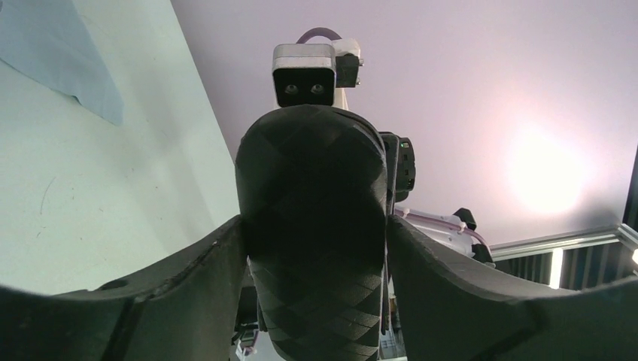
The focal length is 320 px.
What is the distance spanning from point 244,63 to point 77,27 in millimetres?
358

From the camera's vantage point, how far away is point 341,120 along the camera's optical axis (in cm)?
11.3

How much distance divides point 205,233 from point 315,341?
1.450ft

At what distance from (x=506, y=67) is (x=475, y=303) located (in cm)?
77.9

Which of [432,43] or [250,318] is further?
[432,43]

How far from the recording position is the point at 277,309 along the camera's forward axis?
0.475 feet

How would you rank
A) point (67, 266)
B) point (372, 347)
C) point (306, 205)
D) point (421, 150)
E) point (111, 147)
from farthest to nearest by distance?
1. point (421, 150)
2. point (111, 147)
3. point (67, 266)
4. point (372, 347)
5. point (306, 205)

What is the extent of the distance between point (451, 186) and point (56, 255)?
0.795 m

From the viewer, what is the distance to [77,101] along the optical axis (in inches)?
13.32

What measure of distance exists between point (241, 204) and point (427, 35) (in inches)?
26.22

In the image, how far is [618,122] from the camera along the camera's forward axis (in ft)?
2.442

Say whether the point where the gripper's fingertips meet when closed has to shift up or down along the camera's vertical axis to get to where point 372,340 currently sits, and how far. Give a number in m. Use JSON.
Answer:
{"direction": "down", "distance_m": 0.058}

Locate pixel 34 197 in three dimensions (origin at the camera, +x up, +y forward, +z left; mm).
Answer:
(-13, 274, 244)

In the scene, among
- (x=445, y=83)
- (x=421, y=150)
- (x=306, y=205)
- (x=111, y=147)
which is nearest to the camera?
(x=306, y=205)

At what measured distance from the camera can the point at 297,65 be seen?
203mm

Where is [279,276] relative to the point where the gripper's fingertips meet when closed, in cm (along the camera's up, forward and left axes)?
(-2.2, -1.4, 1.6)

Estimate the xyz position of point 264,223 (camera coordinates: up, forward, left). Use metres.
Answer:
(-0.016, 0.127, 0.022)

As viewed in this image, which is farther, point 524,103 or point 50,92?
point 524,103

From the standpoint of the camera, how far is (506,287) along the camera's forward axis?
65 mm

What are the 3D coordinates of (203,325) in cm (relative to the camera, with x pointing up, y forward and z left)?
(-4.0, 8.9, 3.2)

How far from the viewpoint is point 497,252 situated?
0.921 metres

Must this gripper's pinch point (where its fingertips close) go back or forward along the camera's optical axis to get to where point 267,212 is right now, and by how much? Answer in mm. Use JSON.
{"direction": "back", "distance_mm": 26}

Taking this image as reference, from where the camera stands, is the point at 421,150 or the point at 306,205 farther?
the point at 421,150

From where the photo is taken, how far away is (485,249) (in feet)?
1.406

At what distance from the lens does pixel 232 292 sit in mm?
116

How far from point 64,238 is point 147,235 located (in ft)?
0.367

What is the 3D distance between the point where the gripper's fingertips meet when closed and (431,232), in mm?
313
